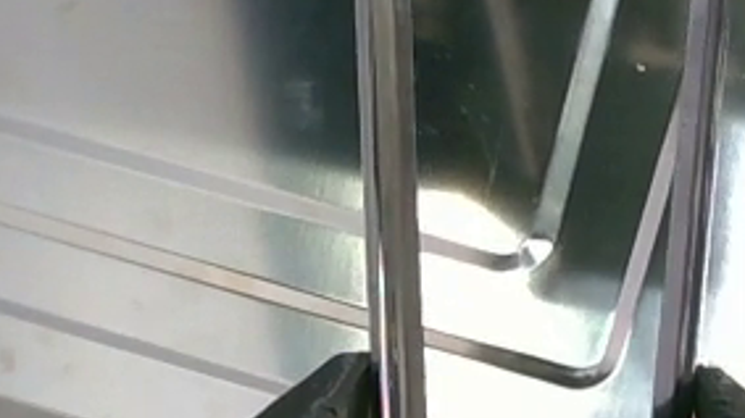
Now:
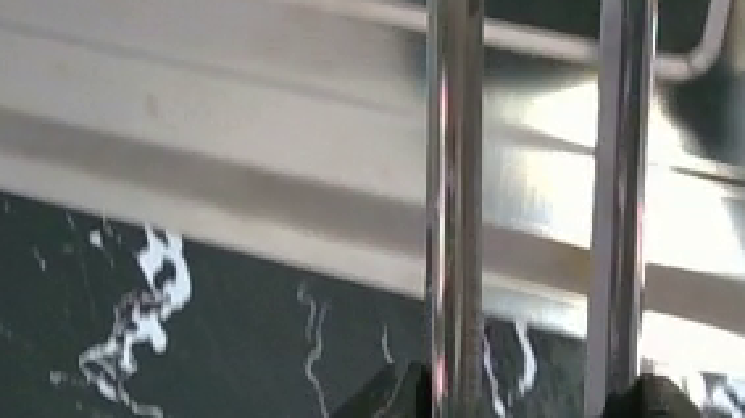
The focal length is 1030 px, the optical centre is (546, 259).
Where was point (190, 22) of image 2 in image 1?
[59, 280]
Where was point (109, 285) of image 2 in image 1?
out of view
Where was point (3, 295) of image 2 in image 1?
out of view
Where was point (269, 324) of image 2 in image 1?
out of view
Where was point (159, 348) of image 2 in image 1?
out of view
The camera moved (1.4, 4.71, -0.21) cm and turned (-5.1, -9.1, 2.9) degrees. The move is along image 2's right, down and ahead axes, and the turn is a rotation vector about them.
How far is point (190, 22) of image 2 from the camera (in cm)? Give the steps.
Match in image 1: (59, 280)
Lens distortion: small
Corrected for the turn = (59, 280) rotated by (5.1, 9.1, -2.9) degrees = (246, 209)
Shift in y = 209 - 22 = 187 px
Pixels from centre = 209 - 259 = -50 px
Depth = (focal length * move down - pixels from centre * move ahead) / shift = (1030 * 4.71 - (-50) * (-0.21)) / 187 = (4851.3 - 10.5) / 187 = 4840.8 / 187 = 25.9 cm
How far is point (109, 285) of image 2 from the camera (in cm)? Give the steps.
Match in image 1: out of view, so can't triangulate
Depth by eye ~ 29.4 cm
